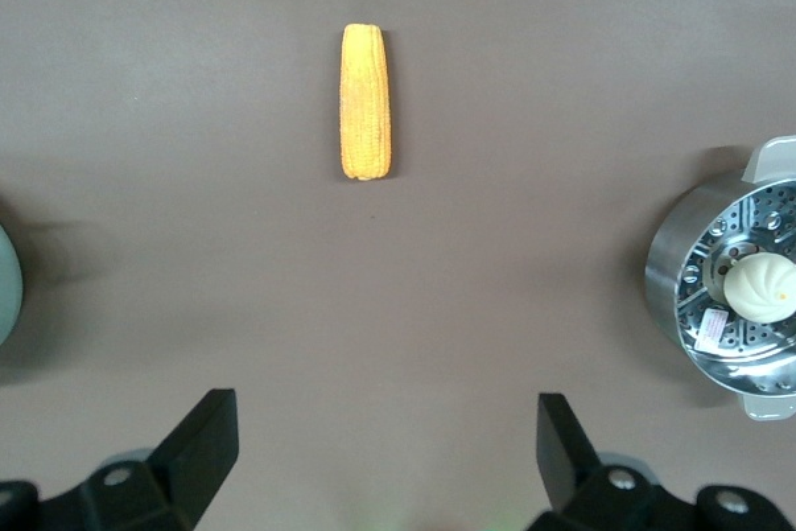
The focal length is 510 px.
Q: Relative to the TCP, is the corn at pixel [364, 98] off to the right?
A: no
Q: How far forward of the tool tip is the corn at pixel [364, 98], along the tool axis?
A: 36.5 centimeters
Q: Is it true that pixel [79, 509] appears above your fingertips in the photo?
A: no
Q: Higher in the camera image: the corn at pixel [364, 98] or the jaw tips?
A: the corn at pixel [364, 98]
